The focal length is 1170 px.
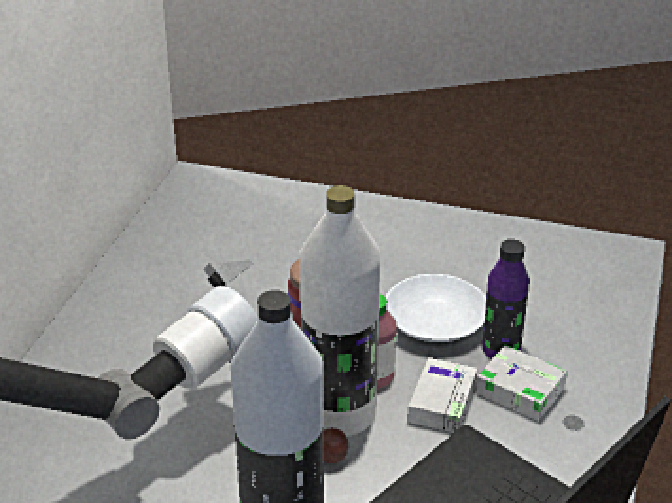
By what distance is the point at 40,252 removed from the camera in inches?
59.02

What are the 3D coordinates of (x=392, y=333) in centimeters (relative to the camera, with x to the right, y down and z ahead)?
(6.8, 9.9, 140.0)

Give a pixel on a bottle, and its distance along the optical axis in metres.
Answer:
(506, 299), 1.421 metres

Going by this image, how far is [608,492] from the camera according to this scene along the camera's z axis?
113.2 cm

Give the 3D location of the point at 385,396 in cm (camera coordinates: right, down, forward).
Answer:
(6.1, 17.7, 142.6)

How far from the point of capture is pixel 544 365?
4.678 feet

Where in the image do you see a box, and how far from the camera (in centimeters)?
[521, 382], 140.1 centimeters

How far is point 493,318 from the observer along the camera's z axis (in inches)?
56.96

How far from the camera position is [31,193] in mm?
1450

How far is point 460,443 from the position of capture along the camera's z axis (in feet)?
4.408

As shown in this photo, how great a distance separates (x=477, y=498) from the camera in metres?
1.275

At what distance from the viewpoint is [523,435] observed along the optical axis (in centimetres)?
137.0
